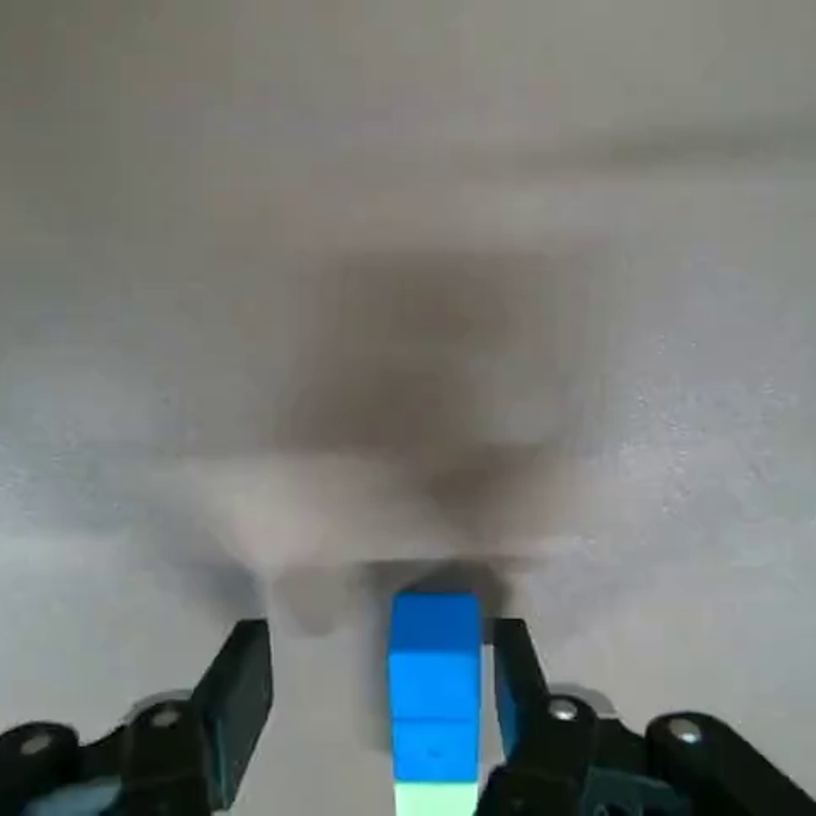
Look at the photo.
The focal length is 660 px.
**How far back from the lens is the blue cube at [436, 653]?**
Approx. 13.0 cm.

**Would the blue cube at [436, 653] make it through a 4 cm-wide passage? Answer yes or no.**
Yes.

